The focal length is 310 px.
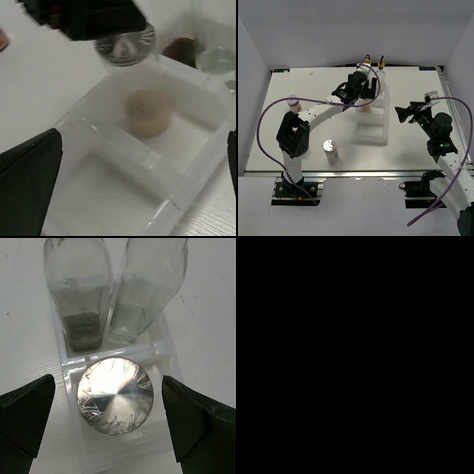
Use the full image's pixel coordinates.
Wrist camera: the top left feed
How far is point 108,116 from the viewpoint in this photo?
1.466 feet

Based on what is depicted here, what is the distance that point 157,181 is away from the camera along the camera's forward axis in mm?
329

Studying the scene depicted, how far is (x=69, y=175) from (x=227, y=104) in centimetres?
22.9

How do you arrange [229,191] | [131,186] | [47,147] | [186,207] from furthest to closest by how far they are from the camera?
[131,186] > [229,191] > [186,207] > [47,147]

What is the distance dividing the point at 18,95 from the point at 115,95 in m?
0.212

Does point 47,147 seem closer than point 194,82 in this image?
Yes

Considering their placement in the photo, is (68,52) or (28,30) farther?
(28,30)

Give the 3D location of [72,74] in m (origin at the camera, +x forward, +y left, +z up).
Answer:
(0.561, 0.081, 0.078)

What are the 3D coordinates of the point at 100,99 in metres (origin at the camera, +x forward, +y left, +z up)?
(0.421, 0.022, 0.025)

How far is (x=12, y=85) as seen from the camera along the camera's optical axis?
0.586m

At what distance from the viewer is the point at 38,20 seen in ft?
0.857

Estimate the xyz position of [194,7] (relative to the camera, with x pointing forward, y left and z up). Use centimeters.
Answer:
(34.9, -9.0, 13.1)

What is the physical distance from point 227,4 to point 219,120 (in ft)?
0.479

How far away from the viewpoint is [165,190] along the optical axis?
33.2 cm

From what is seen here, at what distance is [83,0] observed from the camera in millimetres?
233

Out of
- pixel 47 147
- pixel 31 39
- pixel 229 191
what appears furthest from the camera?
pixel 31 39

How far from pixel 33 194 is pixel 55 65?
491mm

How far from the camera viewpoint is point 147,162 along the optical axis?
12.97 inches

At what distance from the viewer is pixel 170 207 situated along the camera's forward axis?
33.2cm

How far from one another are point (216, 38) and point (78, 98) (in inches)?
9.93

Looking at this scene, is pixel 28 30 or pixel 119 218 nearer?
pixel 119 218

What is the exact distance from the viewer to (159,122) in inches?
16.59

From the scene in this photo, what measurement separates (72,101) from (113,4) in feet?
0.920
